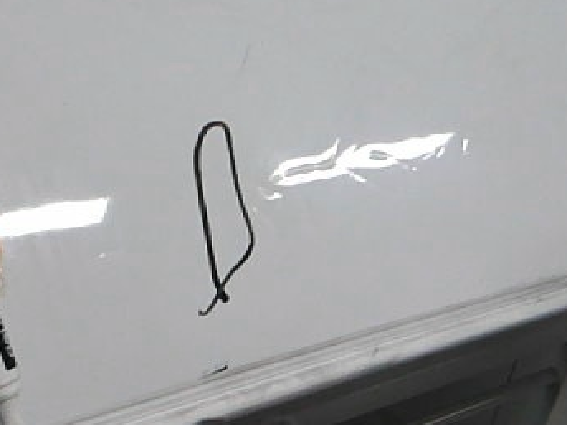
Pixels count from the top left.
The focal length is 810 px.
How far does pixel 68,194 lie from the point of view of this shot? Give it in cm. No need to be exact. Roughly 30 cm.
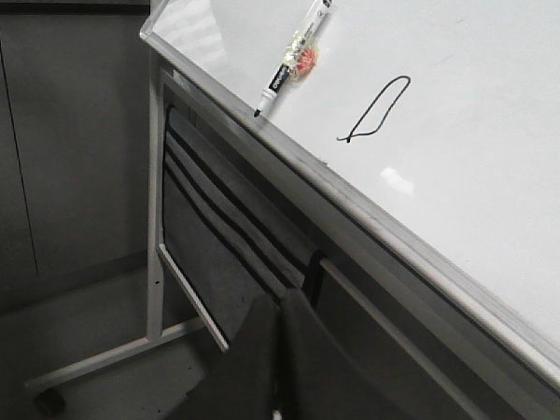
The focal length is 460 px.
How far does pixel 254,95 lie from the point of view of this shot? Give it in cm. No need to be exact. Roughly 50 cm.
